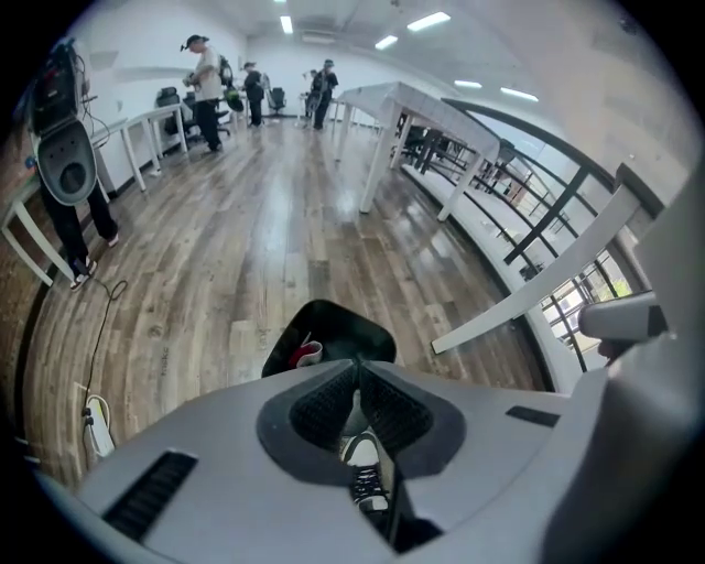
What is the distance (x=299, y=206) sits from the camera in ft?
3.178

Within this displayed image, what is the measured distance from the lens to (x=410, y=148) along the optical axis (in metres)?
2.205

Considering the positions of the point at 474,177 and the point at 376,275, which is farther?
the point at 474,177

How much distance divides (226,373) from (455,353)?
2.845ft

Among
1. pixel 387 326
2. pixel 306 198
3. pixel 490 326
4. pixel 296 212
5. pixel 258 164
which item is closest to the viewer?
pixel 490 326

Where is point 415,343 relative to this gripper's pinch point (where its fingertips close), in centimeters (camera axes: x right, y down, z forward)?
(23.0, 19.6, 50.4)

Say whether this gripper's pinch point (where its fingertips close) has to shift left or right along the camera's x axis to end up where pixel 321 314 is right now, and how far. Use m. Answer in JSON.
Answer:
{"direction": "left", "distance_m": 0.090}

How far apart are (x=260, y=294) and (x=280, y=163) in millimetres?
1465

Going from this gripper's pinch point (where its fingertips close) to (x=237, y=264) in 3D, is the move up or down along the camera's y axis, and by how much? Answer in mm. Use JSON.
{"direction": "up", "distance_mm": 121}

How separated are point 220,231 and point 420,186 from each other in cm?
184.1

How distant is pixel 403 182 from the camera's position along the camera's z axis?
64.17 inches

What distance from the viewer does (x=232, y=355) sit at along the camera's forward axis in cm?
45.2

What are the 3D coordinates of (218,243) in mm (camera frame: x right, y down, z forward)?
(-683, -181, 686)

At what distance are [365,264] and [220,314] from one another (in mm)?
646

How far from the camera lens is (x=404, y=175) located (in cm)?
179.9

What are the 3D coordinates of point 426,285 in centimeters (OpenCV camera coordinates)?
(36.0, 2.9, 80.3)

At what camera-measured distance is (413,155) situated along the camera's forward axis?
2.265 m

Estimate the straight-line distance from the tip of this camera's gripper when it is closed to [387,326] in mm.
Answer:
551

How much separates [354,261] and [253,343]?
0.543m

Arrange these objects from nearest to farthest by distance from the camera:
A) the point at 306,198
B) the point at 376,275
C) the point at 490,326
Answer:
the point at 490,326 → the point at 376,275 → the point at 306,198

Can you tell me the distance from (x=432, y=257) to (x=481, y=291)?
15.14 inches

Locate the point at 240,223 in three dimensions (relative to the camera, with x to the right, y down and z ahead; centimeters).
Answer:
(-63.9, -31.9, 79.4)

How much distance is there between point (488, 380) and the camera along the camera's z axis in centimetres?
56.3

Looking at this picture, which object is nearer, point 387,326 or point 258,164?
point 387,326

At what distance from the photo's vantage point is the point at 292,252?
747mm

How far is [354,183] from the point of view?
1.326m

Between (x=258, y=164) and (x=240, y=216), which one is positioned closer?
(x=240, y=216)
